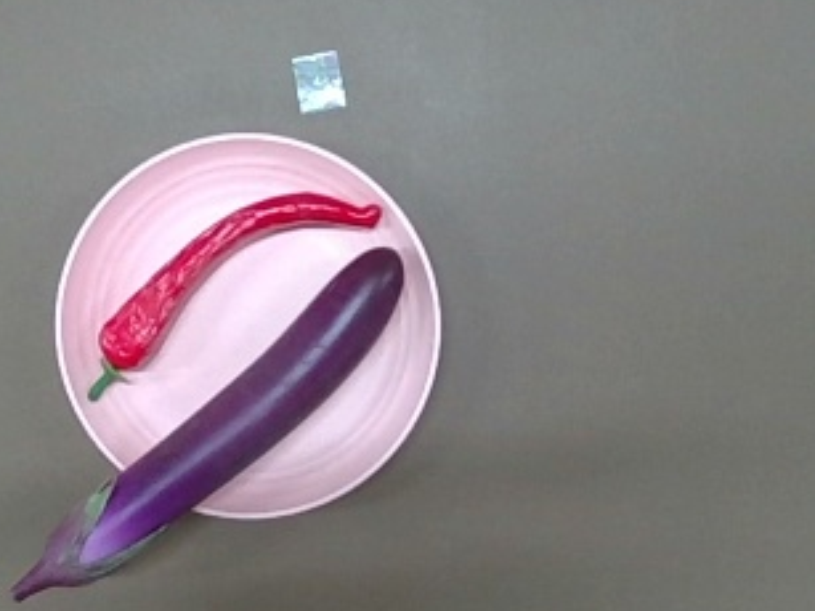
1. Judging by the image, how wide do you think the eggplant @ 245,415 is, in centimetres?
The span of the eggplant @ 245,415 from edge to edge is 3.5 centimetres.
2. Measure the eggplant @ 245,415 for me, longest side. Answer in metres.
The maximum extent of the eggplant @ 245,415 is roughly 0.230 metres.
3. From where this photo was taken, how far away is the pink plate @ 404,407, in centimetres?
The pink plate @ 404,407 sits 52.9 centimetres from the camera.
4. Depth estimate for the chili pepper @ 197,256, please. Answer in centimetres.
Relative to the camera, the chili pepper @ 197,256 sits at a depth of 52.2 centimetres.
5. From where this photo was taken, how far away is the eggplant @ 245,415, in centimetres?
From where the picture was taken, the eggplant @ 245,415 is about 48.8 centimetres away.
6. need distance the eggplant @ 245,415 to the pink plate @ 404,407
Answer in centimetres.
The estimated distance from the pink plate @ 404,407 to the eggplant @ 245,415 is 8.9 centimetres.
